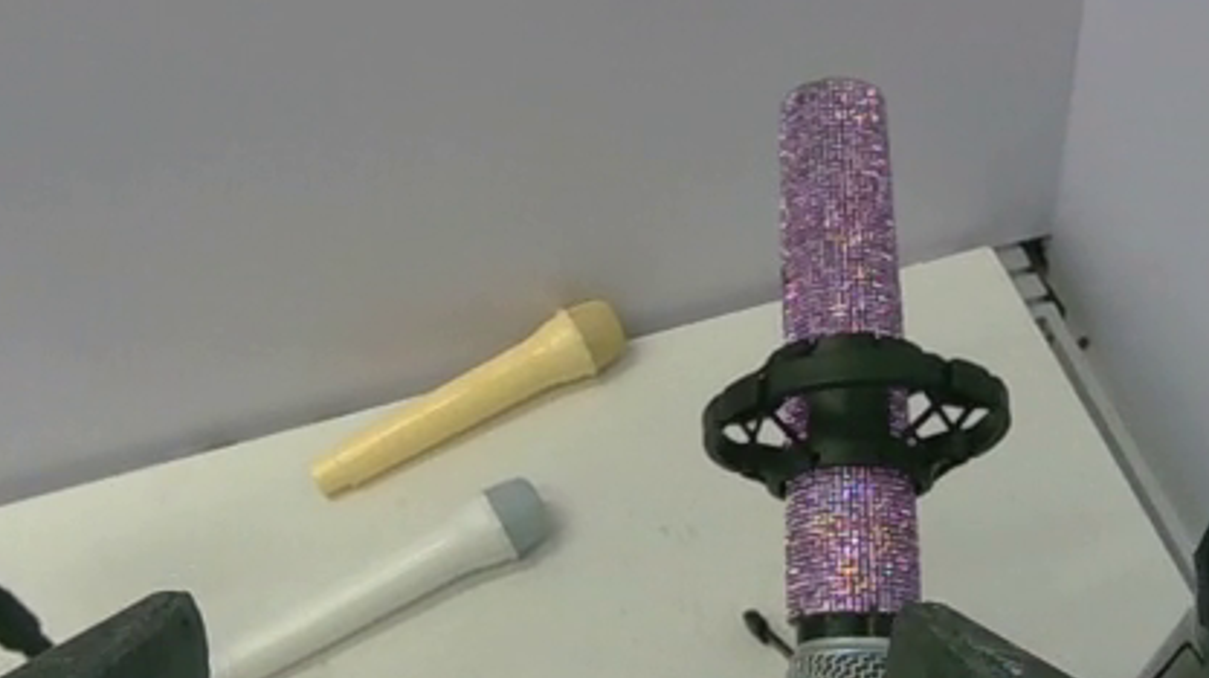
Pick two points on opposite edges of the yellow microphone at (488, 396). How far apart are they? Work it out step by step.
Physical span: about 23.1 cm
Endpoints: (326, 494), (617, 320)
Apparent span = sqrt((617 - 326)^2 + (494 - 320)^2) = 339 px
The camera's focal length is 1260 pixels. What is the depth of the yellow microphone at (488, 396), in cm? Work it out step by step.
Distance from the camera = focal length * physical span / apparent span = 1260 * 23.1 / 339 = 85.9 cm
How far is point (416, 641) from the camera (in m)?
0.78
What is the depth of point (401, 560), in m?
0.79
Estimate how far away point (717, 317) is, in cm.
90.9
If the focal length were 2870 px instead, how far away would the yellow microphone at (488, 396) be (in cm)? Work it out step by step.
Distance from the camera = focal length * physical span / apparent span = 2870 * 23.1 / 339 = 195.6 cm
